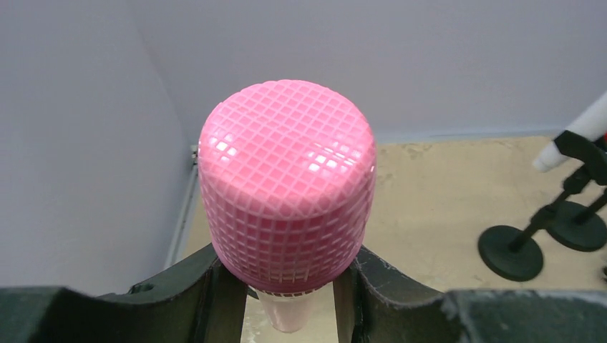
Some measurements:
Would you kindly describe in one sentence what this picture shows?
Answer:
Black gripper fingers are at a pink, grid-patterned object that looks like a toy microphone, above a tan surface with black round-based stands and a white cylindrical object on the right.
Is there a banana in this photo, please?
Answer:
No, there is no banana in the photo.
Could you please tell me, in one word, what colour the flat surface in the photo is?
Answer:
Tan
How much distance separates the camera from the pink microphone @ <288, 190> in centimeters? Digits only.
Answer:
6.5
